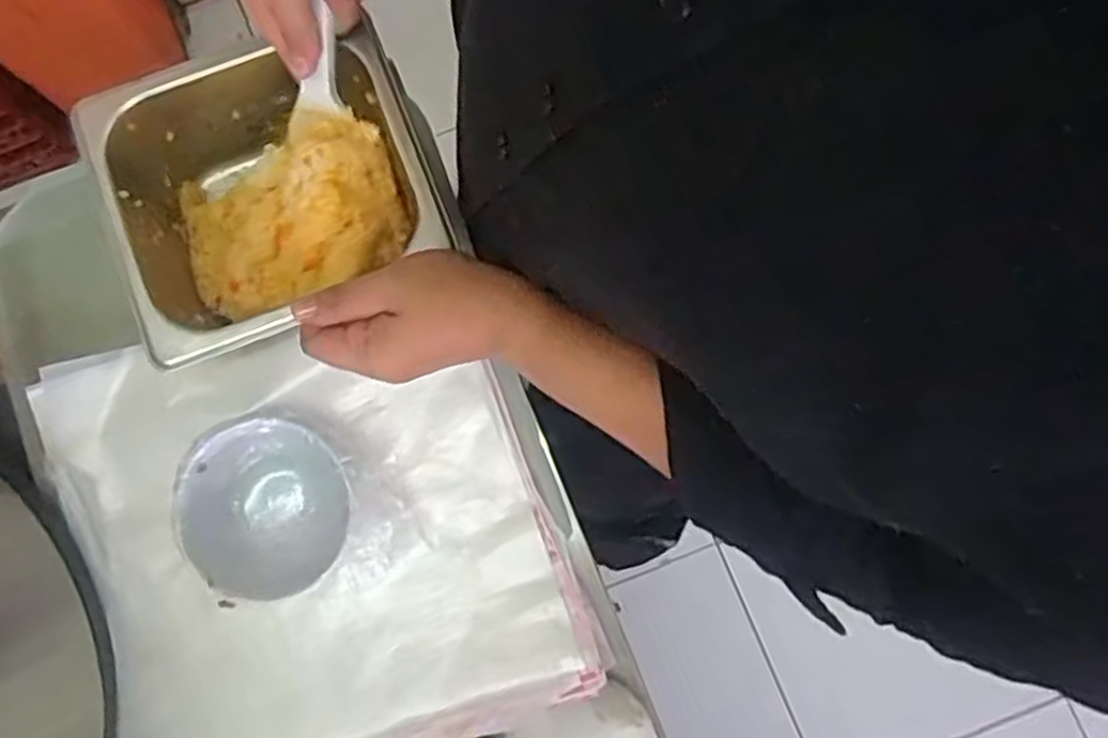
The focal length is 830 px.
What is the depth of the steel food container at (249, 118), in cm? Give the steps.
Opposite edges: (114, 247), (434, 142)
Real span ~ 20.0 cm
Span in pixels = sqrt((434 - 114)**2 + (247 - 142)**2) = 337 px
Distance = focal length * real span / span in pixels = 830 * 20.0 / 337 = 49.3 cm
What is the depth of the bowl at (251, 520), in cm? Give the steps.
Opposite edges: (261, 415), (261, 602)
Real span ~ 10.9 cm
Span in pixels = 602 - 415 = 187 px
Distance = focal length * real span / span in pixels = 830 * 10.9 / 187 = 48.4 cm
